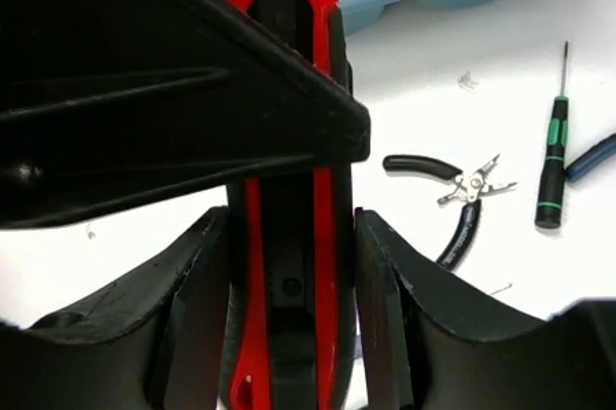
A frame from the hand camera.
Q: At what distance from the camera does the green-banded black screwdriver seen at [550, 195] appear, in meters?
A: Roughly 0.366 metres from the viewpoint.
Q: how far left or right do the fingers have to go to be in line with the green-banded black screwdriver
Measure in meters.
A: I'd say 0.175 metres to the right.
